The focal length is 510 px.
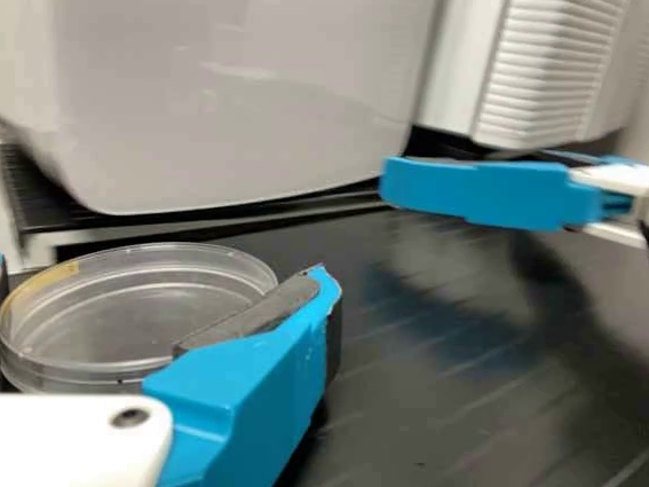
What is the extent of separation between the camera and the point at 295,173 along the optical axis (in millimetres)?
369

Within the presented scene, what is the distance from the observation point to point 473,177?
283 millimetres

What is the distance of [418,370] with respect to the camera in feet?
0.716

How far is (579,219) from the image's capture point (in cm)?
26.8

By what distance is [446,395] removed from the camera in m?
0.207

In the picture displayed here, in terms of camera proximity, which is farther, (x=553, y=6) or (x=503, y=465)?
(x=553, y=6)

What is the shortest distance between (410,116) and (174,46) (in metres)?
0.228

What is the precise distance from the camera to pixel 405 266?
303mm

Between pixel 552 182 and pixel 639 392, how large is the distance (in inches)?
4.11

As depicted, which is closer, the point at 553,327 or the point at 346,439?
the point at 346,439

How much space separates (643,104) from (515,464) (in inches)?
23.63

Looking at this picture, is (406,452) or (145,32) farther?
(145,32)

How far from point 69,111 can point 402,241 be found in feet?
0.671

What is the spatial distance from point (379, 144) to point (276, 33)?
14.6 cm

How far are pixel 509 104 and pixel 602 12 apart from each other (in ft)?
0.373

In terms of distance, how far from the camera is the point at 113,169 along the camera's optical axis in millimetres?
264

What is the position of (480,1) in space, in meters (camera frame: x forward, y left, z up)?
(0.408, -0.122, 0.190)

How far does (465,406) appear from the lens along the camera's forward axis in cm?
20.3

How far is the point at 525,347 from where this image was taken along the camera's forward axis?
24.4 cm

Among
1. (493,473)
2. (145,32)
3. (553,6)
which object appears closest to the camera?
(493,473)

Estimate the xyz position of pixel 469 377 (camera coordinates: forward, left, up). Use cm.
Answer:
(21.9, -6.0, -5.6)

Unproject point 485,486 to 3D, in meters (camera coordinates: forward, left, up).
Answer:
(0.170, -0.051, -0.077)

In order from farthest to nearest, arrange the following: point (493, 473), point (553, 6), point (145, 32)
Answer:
point (553, 6) → point (145, 32) → point (493, 473)
